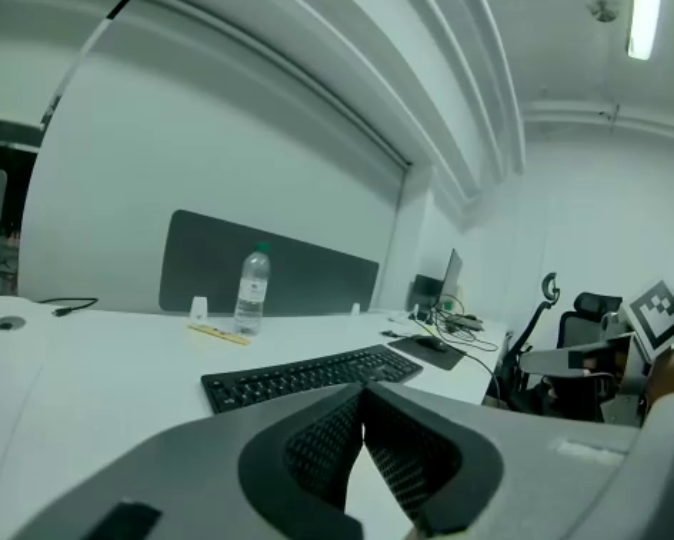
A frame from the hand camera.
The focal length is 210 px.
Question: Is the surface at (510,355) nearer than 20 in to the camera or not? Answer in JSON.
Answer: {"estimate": false}

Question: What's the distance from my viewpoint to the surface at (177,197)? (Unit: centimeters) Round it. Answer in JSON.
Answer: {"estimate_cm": 64}

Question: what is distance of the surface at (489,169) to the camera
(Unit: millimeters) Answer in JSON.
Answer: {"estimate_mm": 1897}

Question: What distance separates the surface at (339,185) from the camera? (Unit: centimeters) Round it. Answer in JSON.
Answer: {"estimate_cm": 109}

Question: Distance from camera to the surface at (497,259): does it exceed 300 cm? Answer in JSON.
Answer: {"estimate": false}

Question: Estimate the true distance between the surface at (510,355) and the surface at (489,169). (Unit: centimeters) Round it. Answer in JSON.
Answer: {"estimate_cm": 197}

